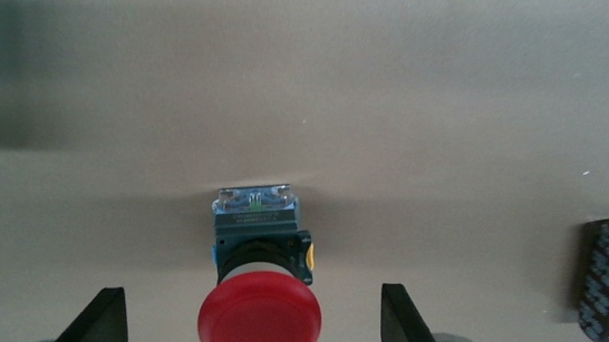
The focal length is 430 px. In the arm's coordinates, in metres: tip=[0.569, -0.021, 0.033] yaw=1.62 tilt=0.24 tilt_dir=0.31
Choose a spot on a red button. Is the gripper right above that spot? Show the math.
Red button: pixel (261, 318)
Spot straight below the gripper: (256, 296)
Error right in the picture ≈ 0.003 m
Error up in the picture ≈ 0.018 m (as if seen from straight overhead; perspective puts the point's pixel below the landing spot)
Picture right, in the arm's axes = (cos(yaw), sin(yaw)) = (cos(1.62), sin(1.62)) = (-0.049, 0.999)
Picture up, in the arm's axes = (-sin(yaw), cos(yaw)) = (-0.999, -0.049)
Move = error right × picture right + error up × picture up = 0.003 × (-0.049, 0.999) + 0.018 × (-0.999, -0.049) = (-0.018, 0.002) m
New position = tip + move = (0.569, -0.021) + (-0.018, 0.002) = (0.551, -0.019) m
Distance to move = √((-0.018)² + 0.002²) = 0.018 m
Lined up (within 0.02 m)? 0.018 < 0.02, so yes
